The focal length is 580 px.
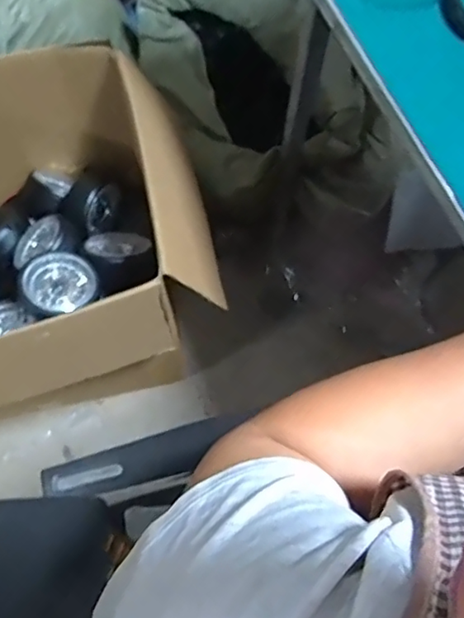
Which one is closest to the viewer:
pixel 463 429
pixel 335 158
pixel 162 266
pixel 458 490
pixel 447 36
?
pixel 458 490

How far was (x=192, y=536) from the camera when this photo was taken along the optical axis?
0.294m

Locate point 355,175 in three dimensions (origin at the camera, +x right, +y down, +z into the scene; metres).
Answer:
(0.229, -0.250, 1.100)

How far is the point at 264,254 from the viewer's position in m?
1.302

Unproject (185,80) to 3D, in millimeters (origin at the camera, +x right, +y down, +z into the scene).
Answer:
(-98, -471, 1186)

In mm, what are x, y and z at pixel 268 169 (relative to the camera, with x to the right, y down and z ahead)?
(68, -266, 1109)

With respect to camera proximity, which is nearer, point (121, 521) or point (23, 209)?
point (121, 521)

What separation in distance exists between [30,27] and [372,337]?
3.195 feet

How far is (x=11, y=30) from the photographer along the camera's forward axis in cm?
114.8

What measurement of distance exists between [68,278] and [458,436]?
2.277ft

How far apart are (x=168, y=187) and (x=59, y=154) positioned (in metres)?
0.393

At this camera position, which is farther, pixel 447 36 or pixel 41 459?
pixel 41 459

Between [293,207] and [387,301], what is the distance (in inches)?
11.50

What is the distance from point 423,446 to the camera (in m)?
0.394

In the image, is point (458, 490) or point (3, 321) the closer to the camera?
point (458, 490)

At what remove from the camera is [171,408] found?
1220 millimetres

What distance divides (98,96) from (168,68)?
0.755 ft

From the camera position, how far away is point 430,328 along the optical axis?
125.8cm

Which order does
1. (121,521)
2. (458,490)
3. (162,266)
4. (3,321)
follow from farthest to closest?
(3,321) → (162,266) → (121,521) → (458,490)

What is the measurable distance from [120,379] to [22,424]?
224 mm

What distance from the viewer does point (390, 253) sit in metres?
1.274

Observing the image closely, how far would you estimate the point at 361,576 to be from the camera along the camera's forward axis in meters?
0.218

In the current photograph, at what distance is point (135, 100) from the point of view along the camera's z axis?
0.896 metres
